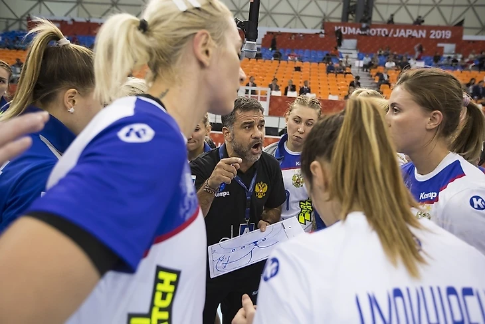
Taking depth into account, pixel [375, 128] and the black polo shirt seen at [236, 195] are 3.2 feet apart.
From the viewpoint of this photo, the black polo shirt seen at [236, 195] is 6.9 feet away.
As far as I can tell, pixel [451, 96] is 5.7 feet from the camera.
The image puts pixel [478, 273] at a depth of 3.9 feet.
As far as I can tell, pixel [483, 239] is 5.2 feet from the camera.
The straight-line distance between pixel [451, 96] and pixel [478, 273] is 2.4 feet.
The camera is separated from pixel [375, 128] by 4.0 feet.
